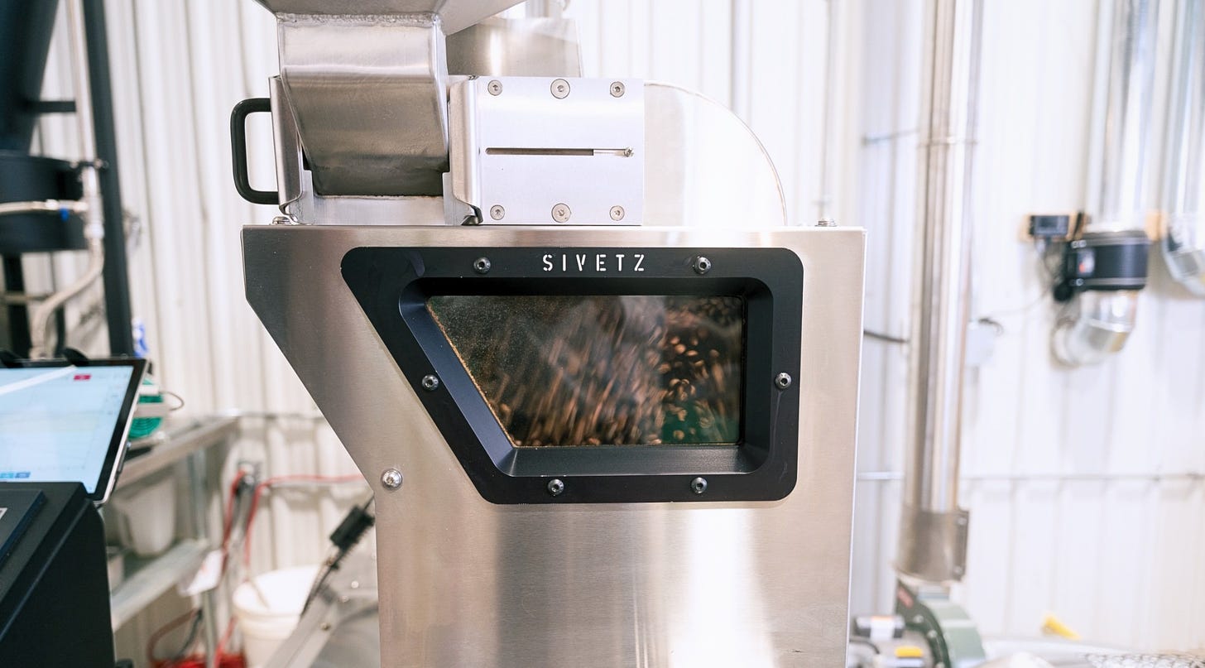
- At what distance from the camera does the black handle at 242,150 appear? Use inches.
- 25.2 in
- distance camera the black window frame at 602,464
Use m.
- 0.627 m
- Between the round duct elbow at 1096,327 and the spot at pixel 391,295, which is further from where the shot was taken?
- the round duct elbow at 1096,327
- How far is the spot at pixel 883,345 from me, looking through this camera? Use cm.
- 168.3 cm
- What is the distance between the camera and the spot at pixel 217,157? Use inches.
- 64.2 in
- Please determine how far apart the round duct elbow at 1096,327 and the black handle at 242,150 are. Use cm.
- 173.3 cm
